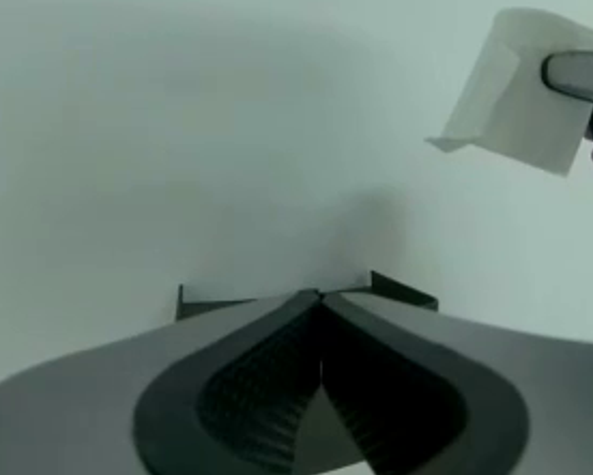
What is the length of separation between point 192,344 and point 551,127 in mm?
231

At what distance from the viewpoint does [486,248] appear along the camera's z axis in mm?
374

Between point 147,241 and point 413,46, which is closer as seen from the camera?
point 147,241

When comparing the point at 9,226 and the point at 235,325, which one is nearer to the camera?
the point at 235,325

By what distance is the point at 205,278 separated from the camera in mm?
275

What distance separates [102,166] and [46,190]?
0.165ft

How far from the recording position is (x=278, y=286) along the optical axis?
0.296 m

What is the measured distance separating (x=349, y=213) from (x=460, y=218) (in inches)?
5.74

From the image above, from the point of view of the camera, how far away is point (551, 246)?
42.0 cm

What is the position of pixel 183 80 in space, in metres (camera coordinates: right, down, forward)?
(-0.098, -0.127, 0.242)

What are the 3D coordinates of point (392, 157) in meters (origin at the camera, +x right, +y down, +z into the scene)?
(0.098, -0.078, 0.315)

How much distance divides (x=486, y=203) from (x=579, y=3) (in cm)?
57.0

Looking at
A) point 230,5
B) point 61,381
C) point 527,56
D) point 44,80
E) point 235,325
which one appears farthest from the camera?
point 230,5

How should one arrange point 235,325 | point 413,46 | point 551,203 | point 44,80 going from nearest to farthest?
point 235,325 < point 44,80 < point 413,46 < point 551,203

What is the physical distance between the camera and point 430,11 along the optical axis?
1.017 ft

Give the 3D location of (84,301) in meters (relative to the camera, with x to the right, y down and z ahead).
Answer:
(-0.169, 0.061, 0.249)

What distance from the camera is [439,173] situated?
337 millimetres

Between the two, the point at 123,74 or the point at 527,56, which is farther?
the point at 123,74

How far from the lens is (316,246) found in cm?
30.2

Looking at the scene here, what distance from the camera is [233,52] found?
0.821 ft

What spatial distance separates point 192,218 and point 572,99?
29.3cm

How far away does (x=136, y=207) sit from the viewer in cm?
24.9

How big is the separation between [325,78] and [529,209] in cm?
33.8
